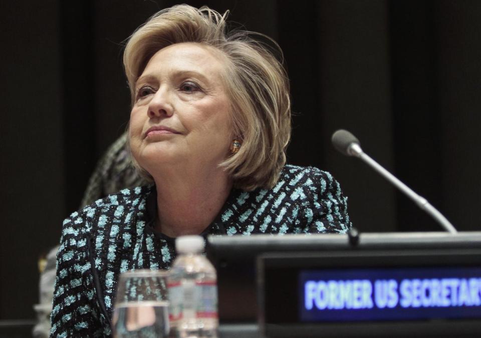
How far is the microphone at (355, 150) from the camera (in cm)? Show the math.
Edge pixels: (333, 133), (454, 233)
Actual span parallel to the image plane ≈ 17.8 cm
Span in pixels = sqrt((454 - 333)^2 + (233 - 133)^2) = 157 px
Focal length ≈ 4360 px
Depth = focal length * actual span / span in pixels = 4360 * 17.8 / 157 = 494.3 cm
